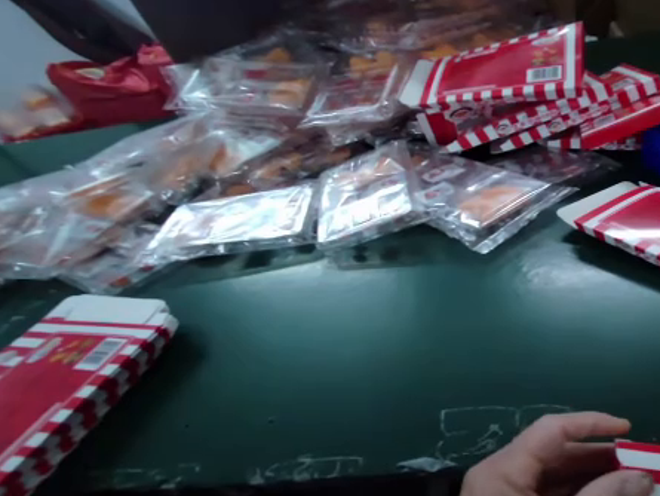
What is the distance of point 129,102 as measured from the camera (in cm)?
230.1

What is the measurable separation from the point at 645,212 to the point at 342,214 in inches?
13.56

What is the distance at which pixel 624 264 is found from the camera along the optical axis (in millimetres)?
394

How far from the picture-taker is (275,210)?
0.657 meters

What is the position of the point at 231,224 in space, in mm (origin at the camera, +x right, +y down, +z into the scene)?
(-114, -39, 657)

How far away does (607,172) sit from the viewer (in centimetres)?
49.6

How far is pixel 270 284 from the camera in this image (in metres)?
0.578

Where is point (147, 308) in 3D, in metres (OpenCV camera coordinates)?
(-0.173, 0.081, 0.550)

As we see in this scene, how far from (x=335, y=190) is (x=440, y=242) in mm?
171

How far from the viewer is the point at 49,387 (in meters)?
0.490

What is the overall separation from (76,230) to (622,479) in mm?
763

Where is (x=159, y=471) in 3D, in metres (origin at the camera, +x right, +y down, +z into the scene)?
(-0.123, 0.227, 0.407)

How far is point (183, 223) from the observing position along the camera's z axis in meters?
0.693

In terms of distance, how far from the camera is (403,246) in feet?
1.860

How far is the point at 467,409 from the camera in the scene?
0.329 meters
